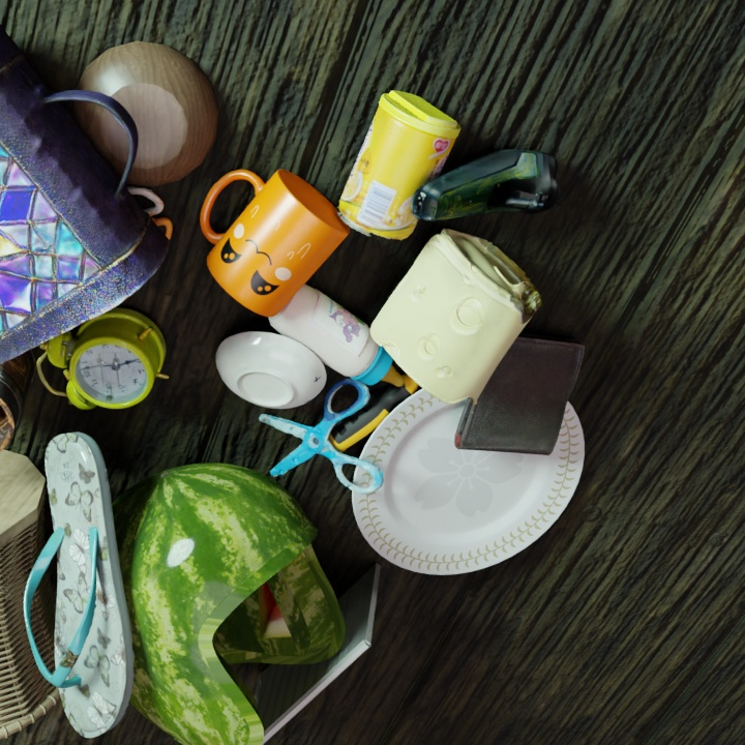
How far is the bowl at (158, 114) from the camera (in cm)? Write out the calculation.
Opposite edges: (146, 42), (146, 186)
Actual size parallel to the image plane ≈ 11.5 cm
Size in pixels = 186 − 42 = 144 px
Focal length ≈ 950 px
Depth = focal length × actual size / size in pixels = 950 × 11.5 / 144 = 75.9 cm
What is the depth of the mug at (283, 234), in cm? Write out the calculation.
Opposite edges: (308, 182), (218, 284)
Actual size parallel to the image plane ≈ 11.3 cm
Size in pixels = √((308 − 218)² + (284 − 182)²) = 136 px
Depth = focal length × actual size / size in pixels = 950 × 11.3 / 136 = 78.9 cm
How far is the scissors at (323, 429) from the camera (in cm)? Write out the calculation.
Opposite edges: (269, 472), (382, 472)
Actual size parallel to the image plane ≈ 10.7 cm
Size in pixels = 382 − 269 = 113 px
Depth = focal length × actual size / size in pixels = 950 × 10.7 / 113 = 90.0 cm
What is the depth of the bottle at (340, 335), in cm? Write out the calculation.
Opposite edges: (290, 301), (412, 383)
Actual size parallel to the image plane ≈ 13.2 cm
Size in pixels = √((412 − 290)² + (383 − 301)²) = 147 px
Depth = focal length × actual size / size in pixels = 950 × 13.2 / 147 = 85.3 cm
